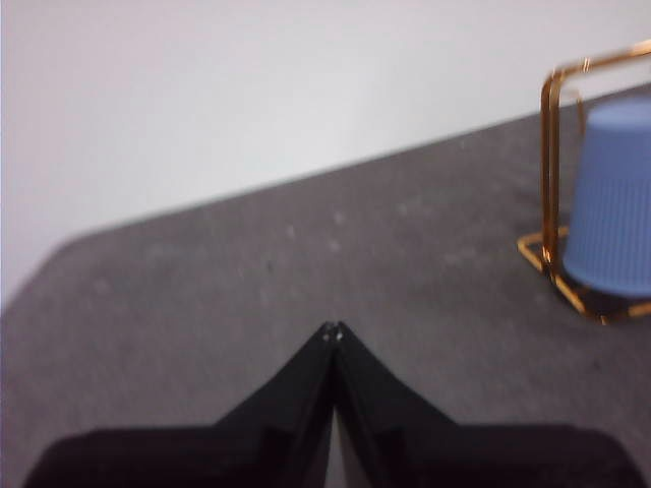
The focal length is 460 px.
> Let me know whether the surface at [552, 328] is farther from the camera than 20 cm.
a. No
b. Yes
b. Yes
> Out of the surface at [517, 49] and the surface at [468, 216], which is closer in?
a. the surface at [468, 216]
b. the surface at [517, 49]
a. the surface at [468, 216]
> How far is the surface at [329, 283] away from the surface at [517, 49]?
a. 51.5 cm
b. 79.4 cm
a. 51.5 cm
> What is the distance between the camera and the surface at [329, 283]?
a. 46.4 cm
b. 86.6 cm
a. 46.4 cm
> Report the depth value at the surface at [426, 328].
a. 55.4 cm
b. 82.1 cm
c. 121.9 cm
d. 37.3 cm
d. 37.3 cm
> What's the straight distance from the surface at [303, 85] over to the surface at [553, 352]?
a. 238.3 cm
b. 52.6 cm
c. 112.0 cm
b. 52.6 cm
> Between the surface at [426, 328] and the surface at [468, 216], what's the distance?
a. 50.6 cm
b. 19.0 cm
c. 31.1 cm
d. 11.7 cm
b. 19.0 cm
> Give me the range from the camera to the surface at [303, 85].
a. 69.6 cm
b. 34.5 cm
a. 69.6 cm
